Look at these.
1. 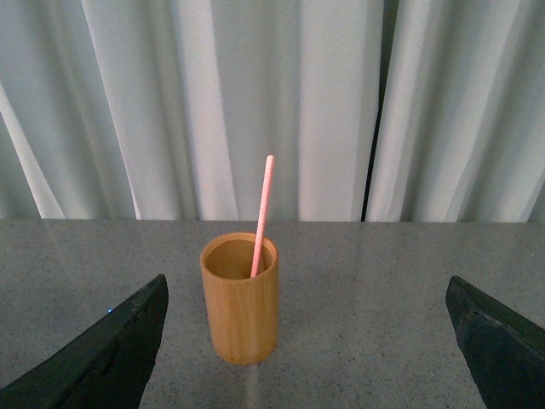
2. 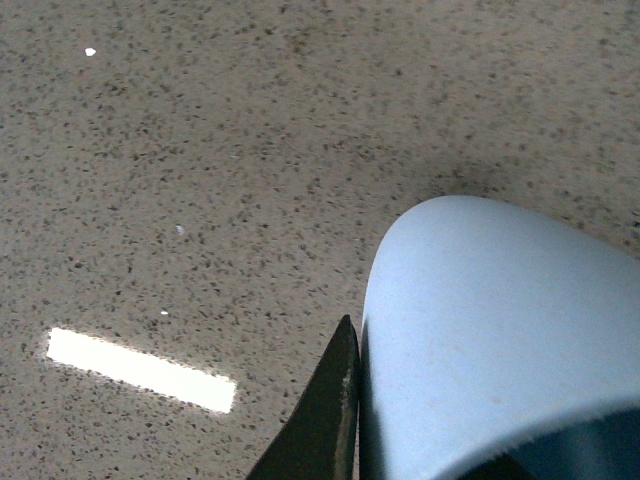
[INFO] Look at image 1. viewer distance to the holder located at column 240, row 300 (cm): 32.9
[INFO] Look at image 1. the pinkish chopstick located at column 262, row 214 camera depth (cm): 36.7
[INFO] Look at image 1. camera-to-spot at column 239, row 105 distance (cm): 53.6
